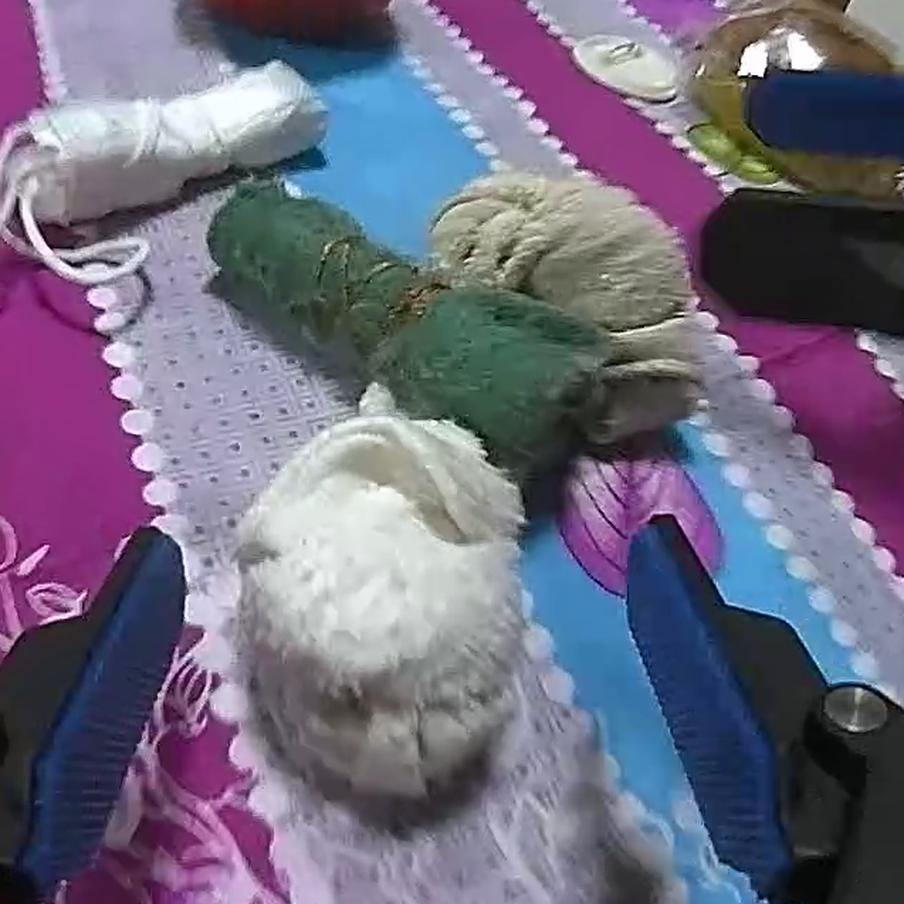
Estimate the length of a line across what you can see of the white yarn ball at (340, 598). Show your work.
True span ≈ 4.3 cm
Opposite edges: (238, 592), (524, 609)
Span in pixels = √((524 - 238)² + (609 - 592)²) = 287 px
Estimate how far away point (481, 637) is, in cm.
12.1
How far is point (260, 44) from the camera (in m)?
0.284
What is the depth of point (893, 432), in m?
0.211
